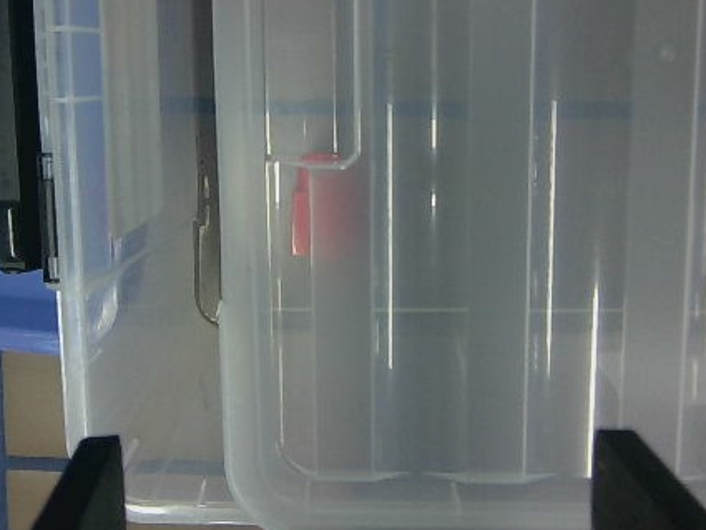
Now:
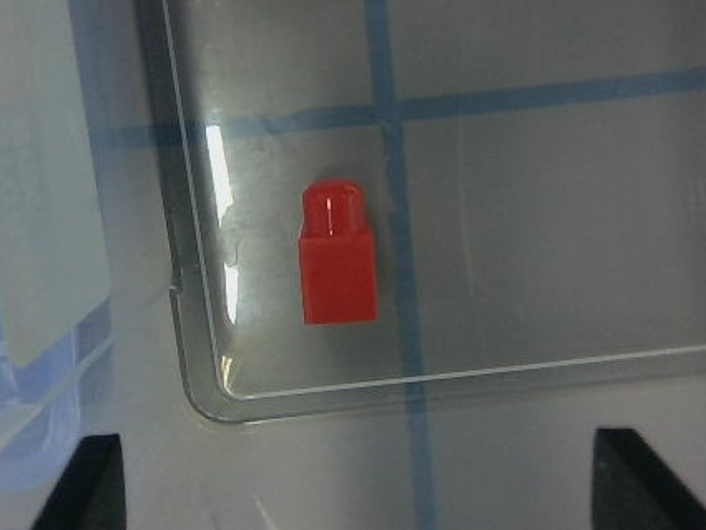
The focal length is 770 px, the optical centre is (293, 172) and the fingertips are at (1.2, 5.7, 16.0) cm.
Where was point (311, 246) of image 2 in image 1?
[302, 198]
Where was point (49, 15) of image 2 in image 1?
[146, 12]
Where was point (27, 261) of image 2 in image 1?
[122, 174]
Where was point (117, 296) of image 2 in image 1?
[161, 216]
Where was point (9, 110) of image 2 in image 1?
[121, 73]
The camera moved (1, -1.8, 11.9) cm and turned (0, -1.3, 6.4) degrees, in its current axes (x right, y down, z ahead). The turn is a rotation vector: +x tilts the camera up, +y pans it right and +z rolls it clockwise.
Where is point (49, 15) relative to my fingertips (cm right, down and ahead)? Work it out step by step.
Match in image 1: (146, 12)
Lens distortion: small
Corrected for the turn = (146, 12) rotated by (0, 1.3, -6.4) degrees = (147, 29)
Shift in x = 147 − 49 = 98 px
Pixels from centre = 147 − 293 = -146 px
Depth = (focal length × move right − pixels from centre × move ahead) ÷ shift = (770 × 1 − (-146) × 11.9) ÷ 98 = (770 − (-1737.4)) ÷ 98 = 2507.4 ÷ 98 = 25.6 cm
Right of the camera = (x − centre x) × depth ÷ focal length = (49 − 293) × 25.6 ÷ 770 = -8.1 cm
Down from the camera = (y − centre y) × depth ÷ focal length = (15 − 172) × 25.6 ÷ 770 = -5.2 cm
From the fingertips = (right, down, depth) − fingertips = (-8.1, -5.2, 25.6) − (1.2, 5.7, 16.0) = (-9.3, -10.9, 9.6) cm
Would closing now pinch that exact spot? no
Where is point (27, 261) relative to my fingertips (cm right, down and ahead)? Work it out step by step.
Match in image 1: (122, 174)
Lens distortion: small
Corrected for the turn = (122, 174) rotated by (0, 1.3, -6.4) degrees = (141, 192)
Shift in x = 141 − 27 = 114 px
Pixels from centre = 141 − 293 = -152 px
Depth = (focal length × move right − pixels from centre × move ahead) ÷ shift = (770 × 1 − (-152) × 11.9) ÷ 114 = (770 − (-1808.8)) ÷ 114 = 2578.8 ÷ 114 = 22.6 cm
Right of the camera = (x − centre x) × depth ÷ focal length = (27 − 293) × 22.6 ÷ 770 = -7.8 cm
Down from the camera = (y − centre y) × depth ÷ focal length = (261 − 172) × 22.6 ÷ 770 = 2.6 cm
From the fingertips = (right, down, depth) − fingertips = (-7.8, 2.6, 22.6) − (1.2, 5.7, 16.0) = (-9.0, -3.1, 6.6) cm
Would closing now pinch that exact spot? no
